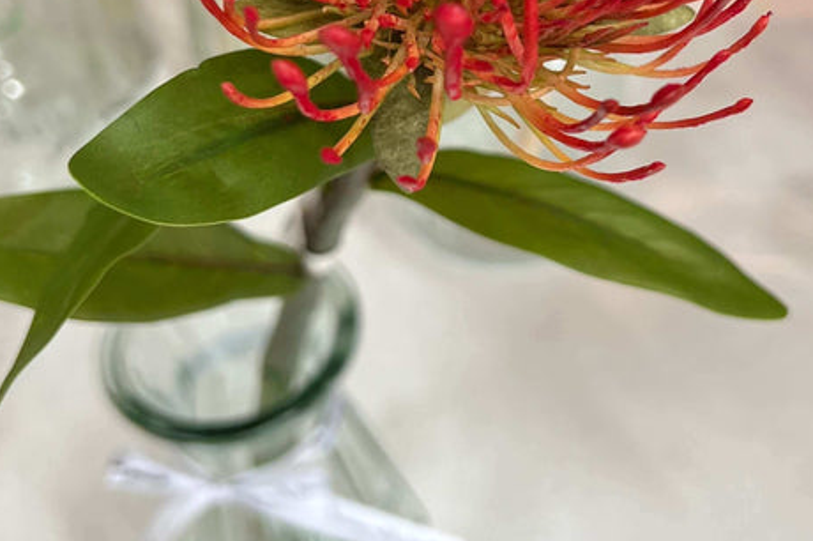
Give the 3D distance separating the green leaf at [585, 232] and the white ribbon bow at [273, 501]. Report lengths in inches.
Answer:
4.3 in
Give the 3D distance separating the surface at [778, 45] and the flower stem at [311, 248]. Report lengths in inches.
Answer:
10.3 in
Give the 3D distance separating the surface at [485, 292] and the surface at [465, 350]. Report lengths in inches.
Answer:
0.8 in
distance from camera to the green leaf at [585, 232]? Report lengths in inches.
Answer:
13.3 in
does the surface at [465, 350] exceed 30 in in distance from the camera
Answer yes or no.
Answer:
No
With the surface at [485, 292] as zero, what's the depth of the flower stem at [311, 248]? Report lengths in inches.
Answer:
-5.9 in
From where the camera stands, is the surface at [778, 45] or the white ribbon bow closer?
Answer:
The white ribbon bow
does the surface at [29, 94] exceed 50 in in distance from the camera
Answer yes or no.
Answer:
No
